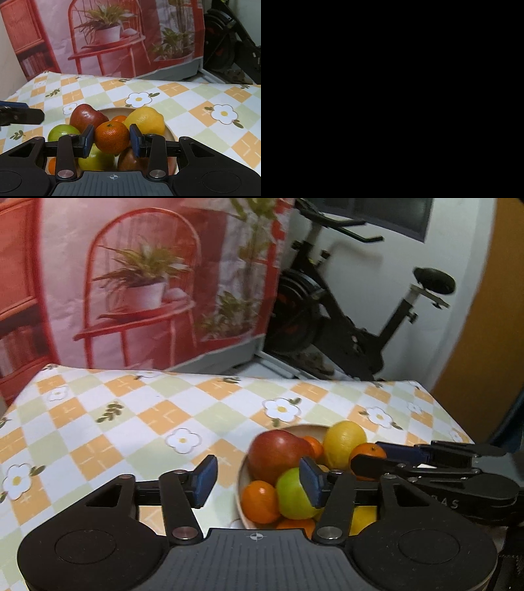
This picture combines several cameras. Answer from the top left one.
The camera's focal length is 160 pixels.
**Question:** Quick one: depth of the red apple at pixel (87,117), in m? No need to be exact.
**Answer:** 0.22 meters from the camera.

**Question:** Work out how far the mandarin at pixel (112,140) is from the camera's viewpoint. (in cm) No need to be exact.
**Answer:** 12 centimeters or so.

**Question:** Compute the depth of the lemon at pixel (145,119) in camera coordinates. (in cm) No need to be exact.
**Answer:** It's 19 centimeters away.

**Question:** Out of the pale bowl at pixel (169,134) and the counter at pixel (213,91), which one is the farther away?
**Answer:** I'd go with the counter.

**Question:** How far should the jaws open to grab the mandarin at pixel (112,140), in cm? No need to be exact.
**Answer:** Probably around 3 centimeters.

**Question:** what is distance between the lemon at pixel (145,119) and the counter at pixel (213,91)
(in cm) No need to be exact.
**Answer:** About 20 centimeters.

